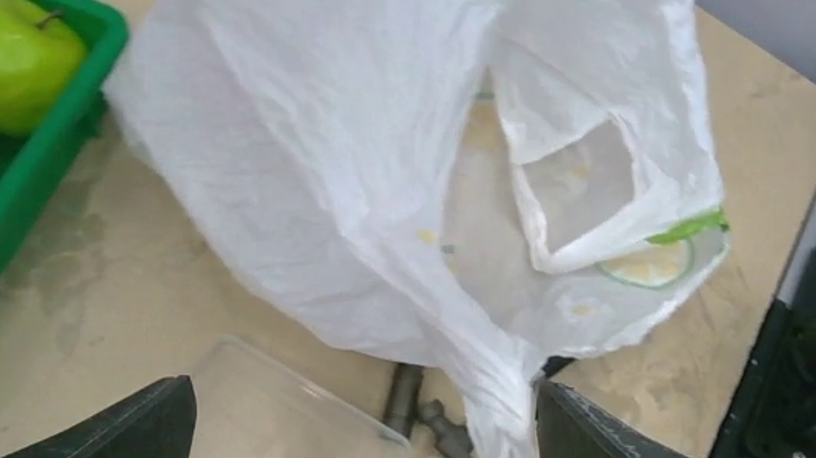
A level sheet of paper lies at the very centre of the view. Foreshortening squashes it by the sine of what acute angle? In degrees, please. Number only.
59
